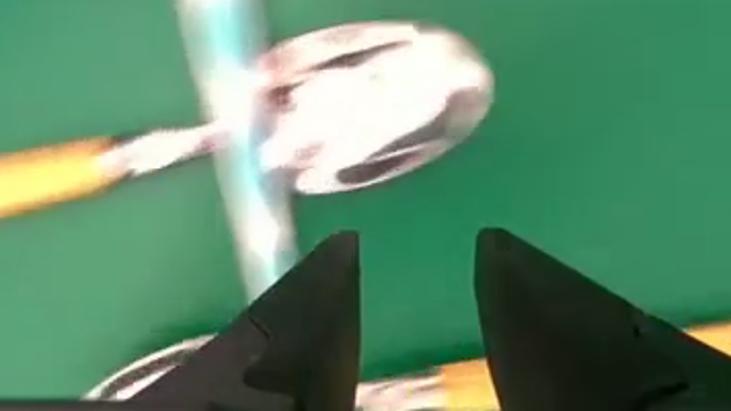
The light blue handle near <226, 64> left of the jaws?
yes

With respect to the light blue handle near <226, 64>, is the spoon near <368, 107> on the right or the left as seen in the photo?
right

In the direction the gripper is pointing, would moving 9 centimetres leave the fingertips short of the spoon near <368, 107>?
no

